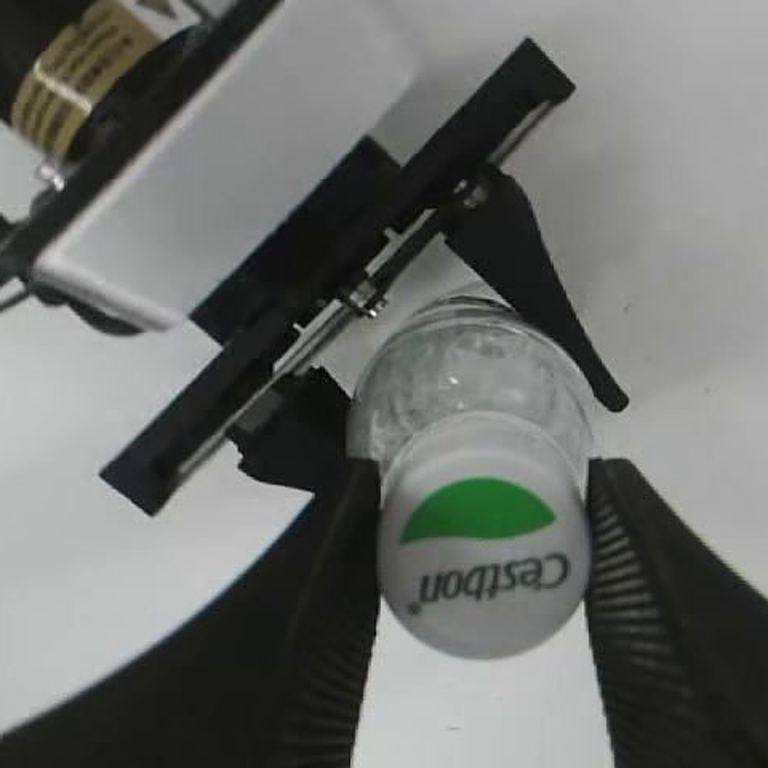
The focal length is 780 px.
Measured from the fingertips, the white cap at <482, 552> is 1.6 centimetres away.
